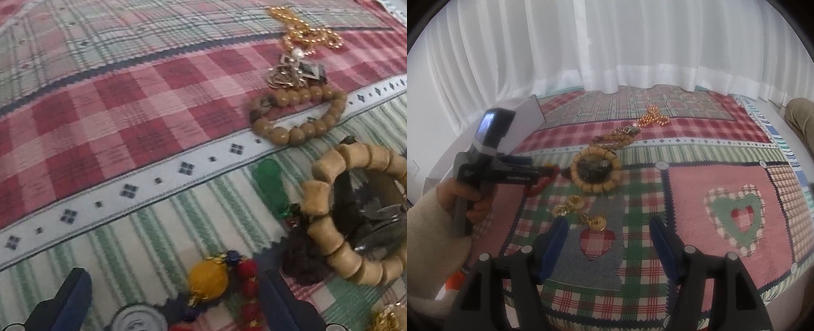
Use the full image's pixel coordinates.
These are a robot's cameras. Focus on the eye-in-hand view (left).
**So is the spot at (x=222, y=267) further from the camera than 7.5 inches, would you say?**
nope

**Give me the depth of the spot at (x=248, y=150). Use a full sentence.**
The z-distance from the camera to the spot at (x=248, y=150) is 6.6 inches.

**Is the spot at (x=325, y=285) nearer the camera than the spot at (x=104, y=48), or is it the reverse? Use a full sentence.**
In the depth comparison of the spot at (x=325, y=285) and the spot at (x=104, y=48), the closer one is the spot at (x=325, y=285).

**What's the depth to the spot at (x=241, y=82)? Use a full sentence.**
The spot at (x=241, y=82) lies at roughly 8.0 inches from the camera.

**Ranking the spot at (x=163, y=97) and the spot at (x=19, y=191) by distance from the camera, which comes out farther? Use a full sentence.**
In this photo, of the spot at (x=163, y=97) and the spot at (x=19, y=191), the more distant one is the spot at (x=163, y=97).

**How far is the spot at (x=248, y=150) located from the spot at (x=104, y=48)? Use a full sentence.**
The estimated distance from the spot at (x=104, y=48) to the spot at (x=248, y=150) is 5.7 inches.

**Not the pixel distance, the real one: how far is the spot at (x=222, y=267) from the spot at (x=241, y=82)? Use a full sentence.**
Measured point to point, the spot at (x=222, y=267) and the spot at (x=241, y=82) are 5.4 inches apart.

